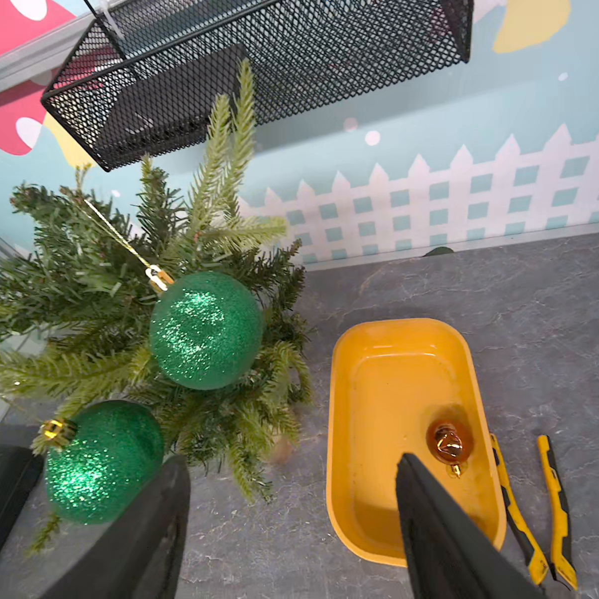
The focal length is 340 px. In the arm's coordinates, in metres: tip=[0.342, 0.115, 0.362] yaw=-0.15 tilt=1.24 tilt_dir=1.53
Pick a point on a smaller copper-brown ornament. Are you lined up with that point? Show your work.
Smaller copper-brown ornament: pixel (449, 441)
Spot straight below the gripper: (402, 592)
Offset right in the image ≈ 0.077 m
Offset up in the image ≈ 0.115 m
Image right, in the arm's axes = (cos(yaw), sin(yaw)) = (cos(-0.15), sin(-0.15)) = (0.989, -0.149)
Image up, in the arm's axes = (-sin(yaw), cos(yaw)) = (0.149, 0.989)
Move = offset right × image right + offset up × image up = 0.077 × (0.989, -0.149) + 0.115 × (0.149, 0.989) = (0.093, 0.102) m
Target = tip + move = (0.342, 0.115) + (0.093, 0.102) = (0.435, 0.217) m
Length of the move = √(0.093² + 0.102²) = 0.138 m
Lined up (within 0.02 m)? 0.138 ≥ 0.02, so no
